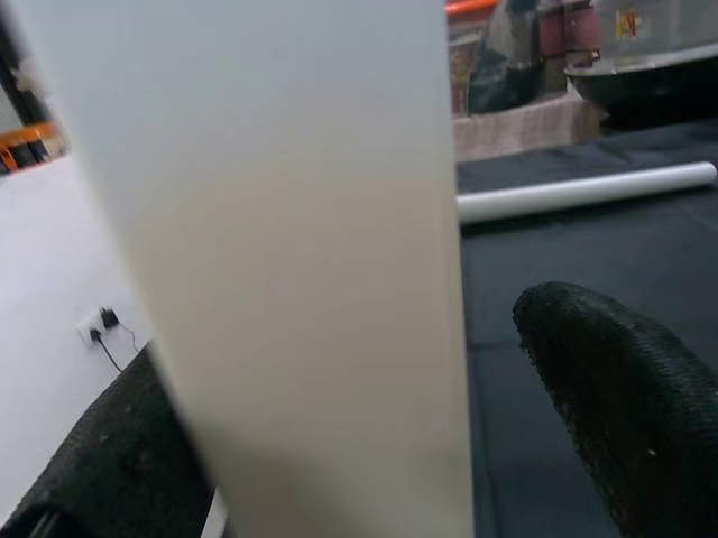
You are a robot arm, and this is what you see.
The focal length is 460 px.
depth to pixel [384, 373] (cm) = 6.7
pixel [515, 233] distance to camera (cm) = 51.3
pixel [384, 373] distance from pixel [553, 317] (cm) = 3.8
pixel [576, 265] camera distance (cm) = 42.9
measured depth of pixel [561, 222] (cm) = 51.5
